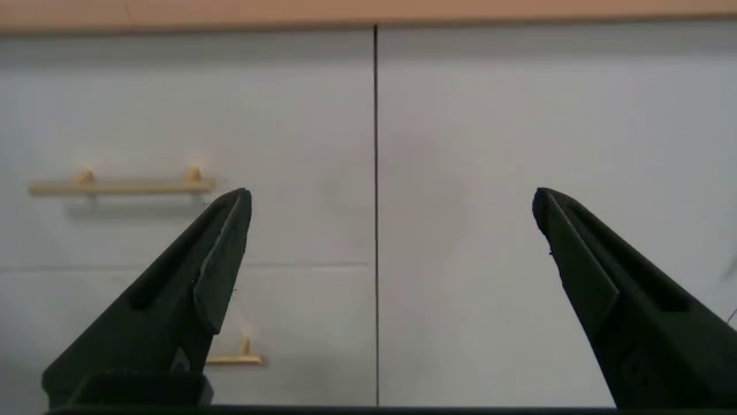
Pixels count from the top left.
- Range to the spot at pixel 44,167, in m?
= 0.289
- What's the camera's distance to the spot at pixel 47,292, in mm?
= 374
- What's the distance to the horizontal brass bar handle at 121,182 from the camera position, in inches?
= 11.8
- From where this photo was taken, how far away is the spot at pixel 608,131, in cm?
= 28.8
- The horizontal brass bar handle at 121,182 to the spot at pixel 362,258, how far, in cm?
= 21.4
